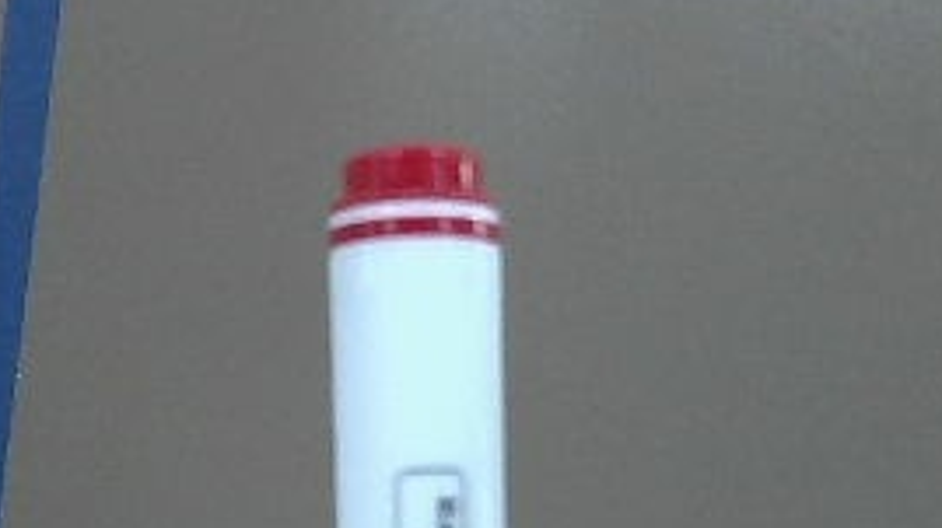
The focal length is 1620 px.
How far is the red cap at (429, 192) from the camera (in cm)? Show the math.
Physical size ≈ 1.2 cm
Endpoints: (343, 194), (483, 191)
Size in pixels = √((483 − 343)² + (194 − 191)²) = 140 px
Depth = focal length × physical size ÷ size in pixels = 1620 × 1.2 ÷ 140 = 13.9 cm
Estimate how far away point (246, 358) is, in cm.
31.3
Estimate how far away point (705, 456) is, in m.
0.321
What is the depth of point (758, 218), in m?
0.323
